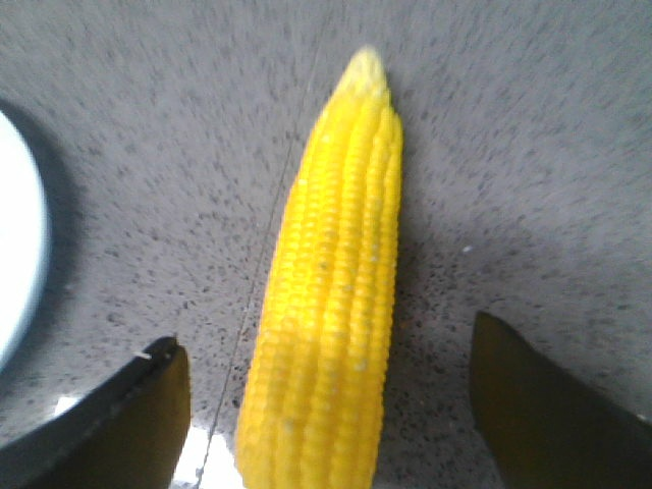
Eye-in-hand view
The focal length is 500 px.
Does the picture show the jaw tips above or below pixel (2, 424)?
The jaw tips appear above pixel (2, 424) in the picture.
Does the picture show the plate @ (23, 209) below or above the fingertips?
The plate @ (23, 209) appears above the fingertips in the picture.
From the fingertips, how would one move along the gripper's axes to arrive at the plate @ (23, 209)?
Go 5.3in to the left, 0.1in up and 4.4in forward.
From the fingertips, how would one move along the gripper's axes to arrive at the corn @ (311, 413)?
Go 0.3in to the left, 1.5in down and 1.2in forward.
